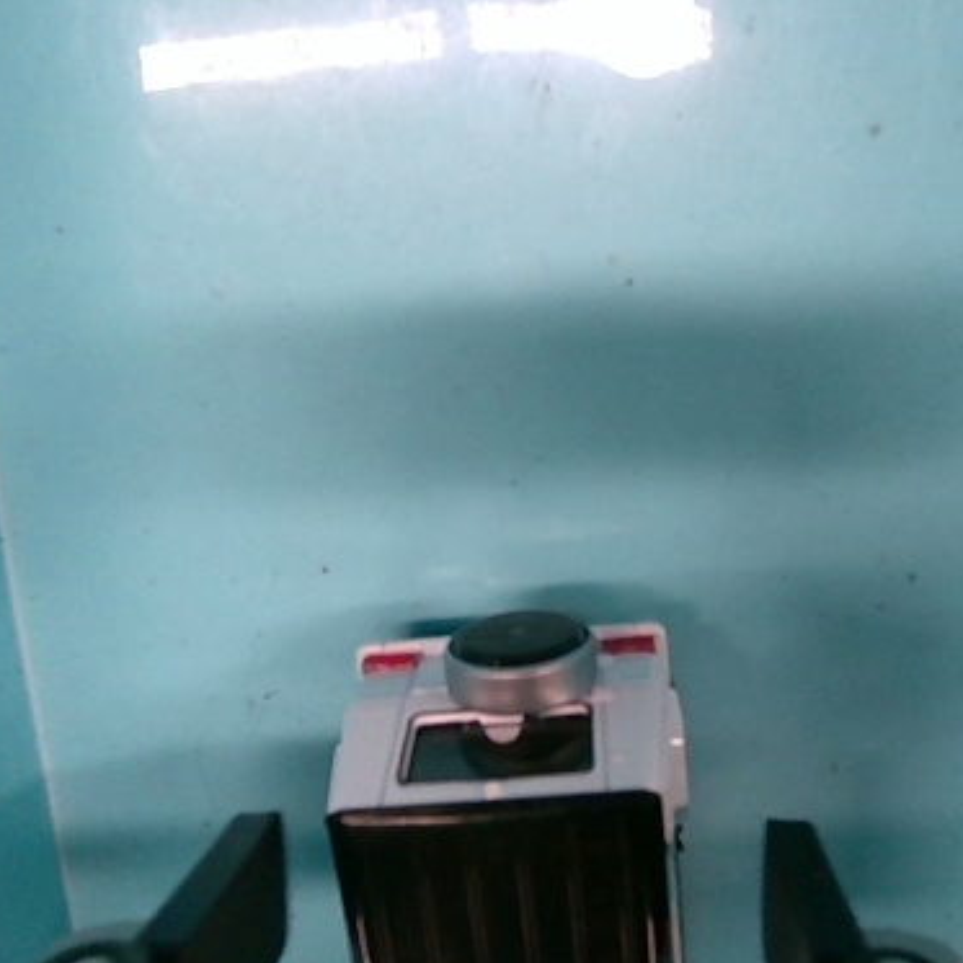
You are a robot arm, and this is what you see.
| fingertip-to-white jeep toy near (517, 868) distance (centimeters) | 3.8 |
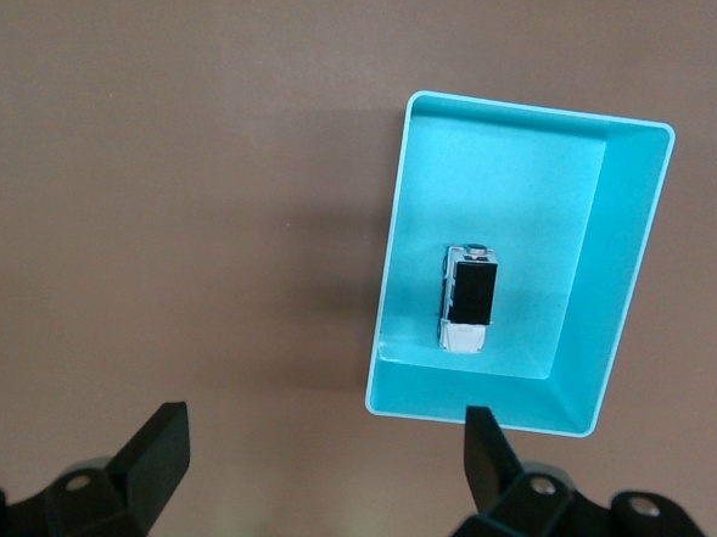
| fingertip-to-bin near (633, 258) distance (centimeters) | 39.2 |
